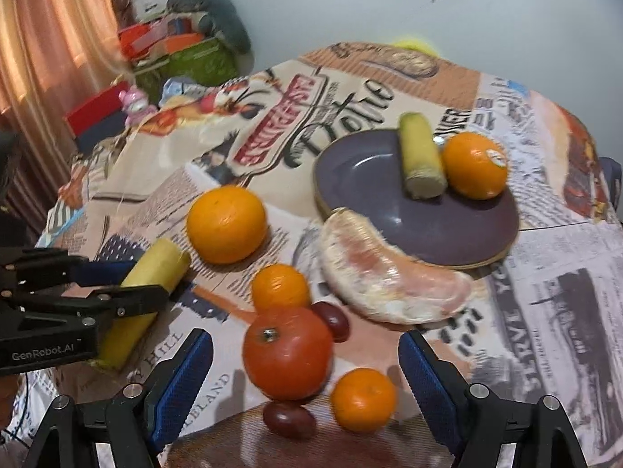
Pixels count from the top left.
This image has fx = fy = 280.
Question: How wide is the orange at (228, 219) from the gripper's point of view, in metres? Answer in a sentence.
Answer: The physical width of the orange at (228, 219) comes out to 0.060 metres.

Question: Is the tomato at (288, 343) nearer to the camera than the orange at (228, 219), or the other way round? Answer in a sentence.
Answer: Measured from the camera, the closer of the orange at (228, 219) and the tomato at (288, 343) is the tomato.

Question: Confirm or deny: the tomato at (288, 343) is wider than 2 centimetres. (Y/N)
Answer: Y.

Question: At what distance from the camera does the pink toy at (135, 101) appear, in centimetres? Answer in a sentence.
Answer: The pink toy at (135, 101) appears at a camera distance of 67.7 centimetres.

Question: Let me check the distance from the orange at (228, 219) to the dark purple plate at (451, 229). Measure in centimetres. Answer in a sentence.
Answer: Measured point to point, the orange at (228, 219) and the dark purple plate at (451, 229) are 17.4 centimetres apart.

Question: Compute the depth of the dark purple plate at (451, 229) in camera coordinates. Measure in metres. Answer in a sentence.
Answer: The dark purple plate at (451, 229) is at a depth of 0.206 metres.

